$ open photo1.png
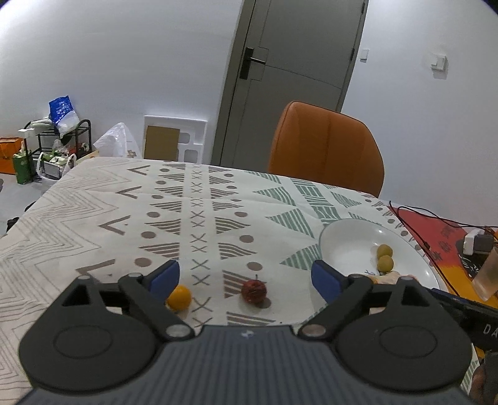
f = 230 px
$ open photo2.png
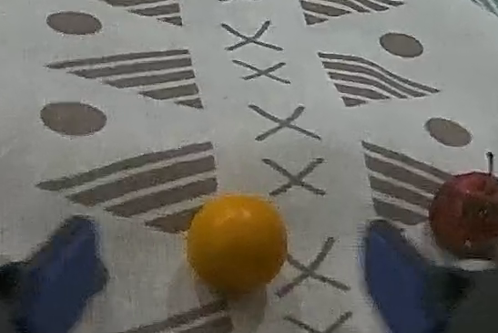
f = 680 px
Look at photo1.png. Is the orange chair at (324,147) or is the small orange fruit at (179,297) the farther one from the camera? The orange chair
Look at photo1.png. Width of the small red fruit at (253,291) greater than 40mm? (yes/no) No
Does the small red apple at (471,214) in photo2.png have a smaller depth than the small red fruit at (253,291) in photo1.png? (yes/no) Yes
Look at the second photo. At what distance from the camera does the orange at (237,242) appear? Approximately 156mm
